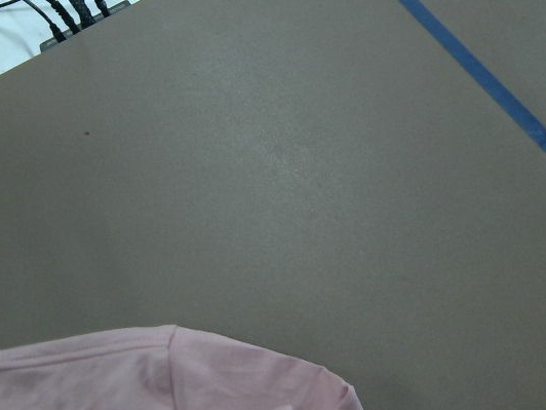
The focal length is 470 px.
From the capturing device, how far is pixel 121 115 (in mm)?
290

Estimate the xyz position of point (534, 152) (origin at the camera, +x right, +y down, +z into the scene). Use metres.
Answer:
(0.138, -0.028, 0.257)

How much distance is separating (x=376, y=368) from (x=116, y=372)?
123 mm

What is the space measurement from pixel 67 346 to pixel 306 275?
0.412ft

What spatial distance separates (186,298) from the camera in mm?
241

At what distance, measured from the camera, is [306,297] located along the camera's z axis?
0.776 feet

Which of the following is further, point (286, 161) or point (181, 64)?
point (181, 64)

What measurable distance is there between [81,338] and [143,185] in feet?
0.290

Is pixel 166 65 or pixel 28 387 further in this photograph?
pixel 166 65

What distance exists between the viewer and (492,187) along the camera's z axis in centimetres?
25.2

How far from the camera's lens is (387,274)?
0.238 m

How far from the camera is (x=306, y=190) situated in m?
0.260

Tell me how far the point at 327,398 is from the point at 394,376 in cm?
3.2

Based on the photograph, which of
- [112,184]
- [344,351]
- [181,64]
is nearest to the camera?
[344,351]

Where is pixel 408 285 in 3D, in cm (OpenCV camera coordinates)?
(6.6, 3.9, 23.5)

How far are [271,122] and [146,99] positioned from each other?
0.081 metres

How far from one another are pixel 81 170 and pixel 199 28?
12.1 cm

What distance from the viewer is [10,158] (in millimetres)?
284

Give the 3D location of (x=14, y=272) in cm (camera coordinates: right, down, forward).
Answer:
(-14.1, 3.7, 25.4)

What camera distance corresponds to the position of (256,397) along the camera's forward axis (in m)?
0.217

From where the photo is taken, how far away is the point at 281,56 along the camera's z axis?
0.977 feet

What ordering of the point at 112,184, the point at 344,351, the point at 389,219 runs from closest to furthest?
the point at 344,351
the point at 389,219
the point at 112,184

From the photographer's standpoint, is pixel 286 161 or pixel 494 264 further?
pixel 286 161
